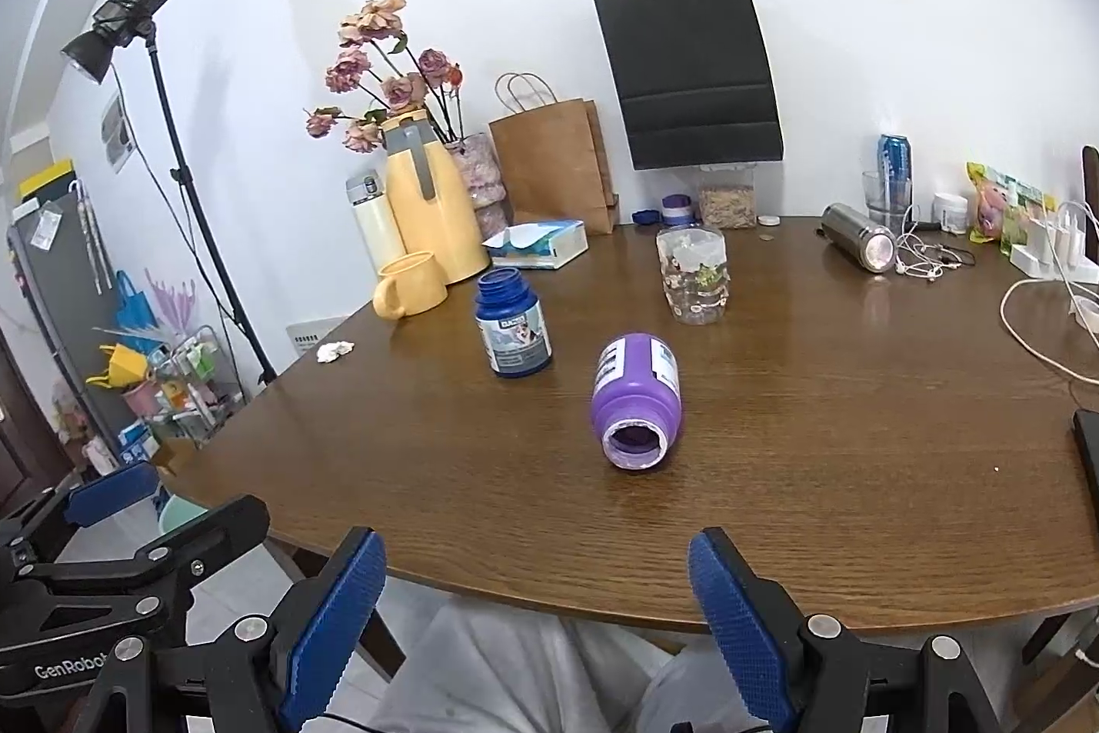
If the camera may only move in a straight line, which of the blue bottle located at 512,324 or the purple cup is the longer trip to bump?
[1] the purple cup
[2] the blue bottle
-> 2
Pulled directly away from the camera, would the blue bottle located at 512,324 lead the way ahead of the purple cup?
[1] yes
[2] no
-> 1
